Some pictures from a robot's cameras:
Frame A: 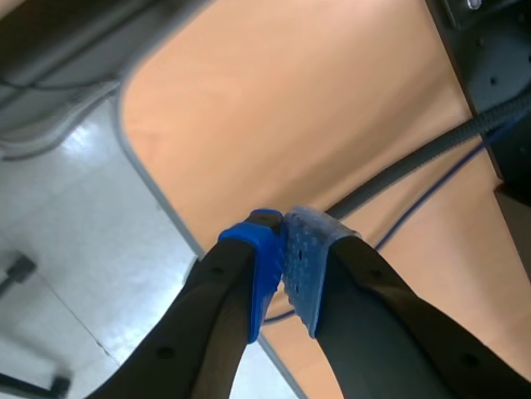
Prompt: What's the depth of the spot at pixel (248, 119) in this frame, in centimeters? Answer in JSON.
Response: {"result_cm": 32.2}

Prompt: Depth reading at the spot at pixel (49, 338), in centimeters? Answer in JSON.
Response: {"result_cm": 115.5}

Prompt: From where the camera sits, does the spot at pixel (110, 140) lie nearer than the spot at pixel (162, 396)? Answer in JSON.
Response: {"result": false}

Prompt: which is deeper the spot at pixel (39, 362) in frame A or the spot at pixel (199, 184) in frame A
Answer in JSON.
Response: {"result": "spot at pixel (39, 362) in frame A"}

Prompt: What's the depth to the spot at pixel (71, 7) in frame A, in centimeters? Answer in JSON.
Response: {"result_cm": 39.5}

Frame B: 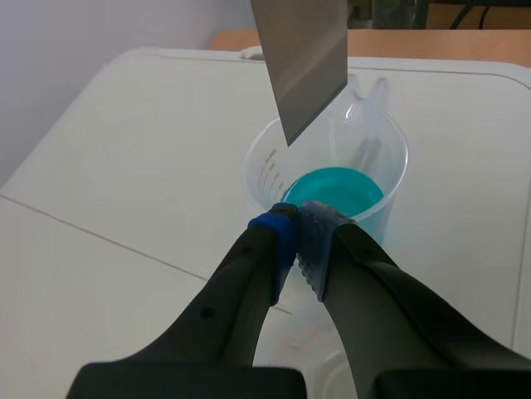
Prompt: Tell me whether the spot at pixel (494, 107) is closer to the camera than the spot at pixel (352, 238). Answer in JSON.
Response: {"result": false}

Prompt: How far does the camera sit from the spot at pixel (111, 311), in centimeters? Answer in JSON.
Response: {"result_cm": 28.1}

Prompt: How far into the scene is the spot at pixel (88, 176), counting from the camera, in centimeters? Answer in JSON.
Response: {"result_cm": 38.0}

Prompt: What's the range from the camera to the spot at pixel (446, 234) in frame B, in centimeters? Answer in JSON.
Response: {"result_cm": 23.3}

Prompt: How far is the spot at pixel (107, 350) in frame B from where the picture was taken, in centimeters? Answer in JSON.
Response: {"result_cm": 26.3}

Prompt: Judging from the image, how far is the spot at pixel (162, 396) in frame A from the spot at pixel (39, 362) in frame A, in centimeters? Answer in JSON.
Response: {"result_cm": 136.2}

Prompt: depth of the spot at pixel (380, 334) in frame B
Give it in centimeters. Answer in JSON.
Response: {"result_cm": 7.7}

